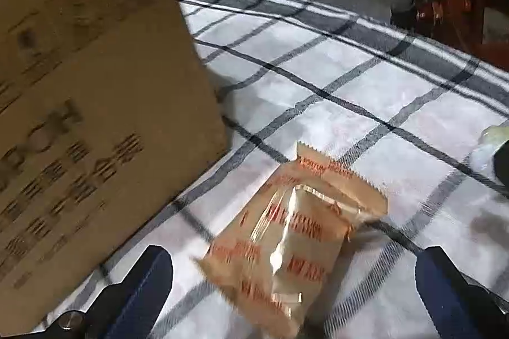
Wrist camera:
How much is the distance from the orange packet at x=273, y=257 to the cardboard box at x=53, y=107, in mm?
104 mm
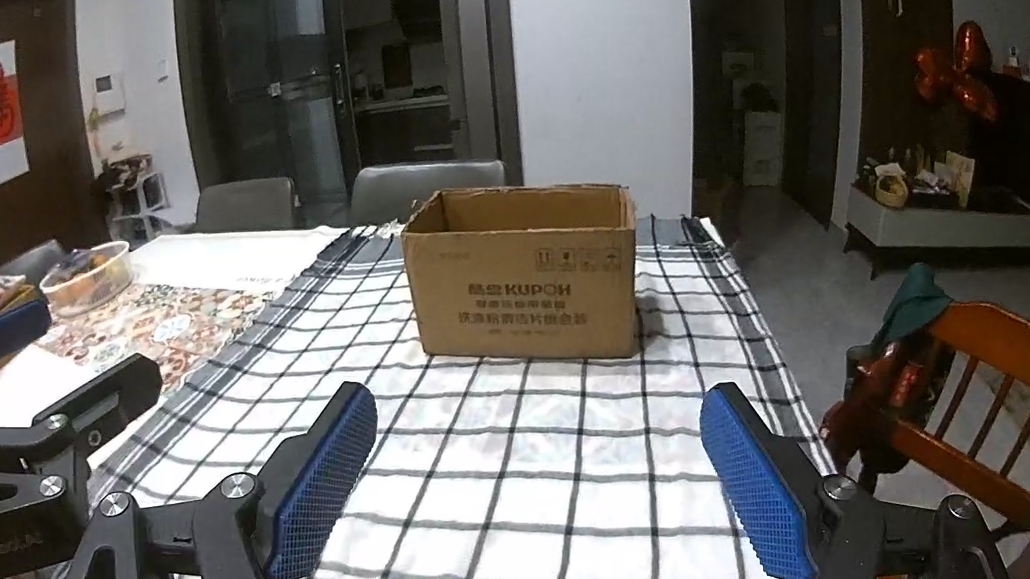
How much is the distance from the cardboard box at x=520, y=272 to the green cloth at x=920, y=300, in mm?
469 mm
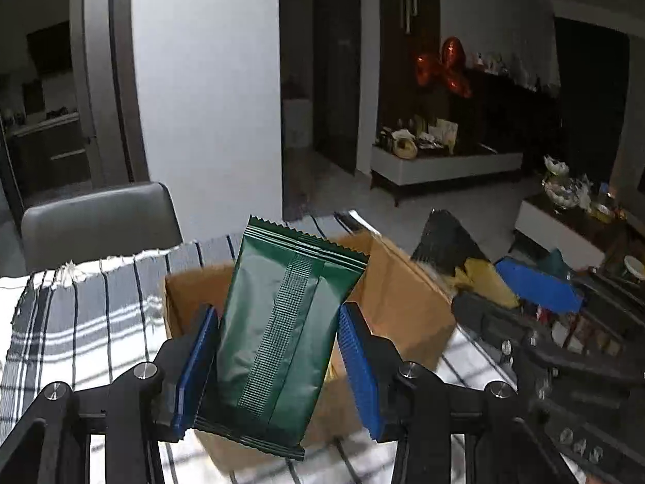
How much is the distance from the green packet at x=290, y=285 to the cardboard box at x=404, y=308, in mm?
240 mm
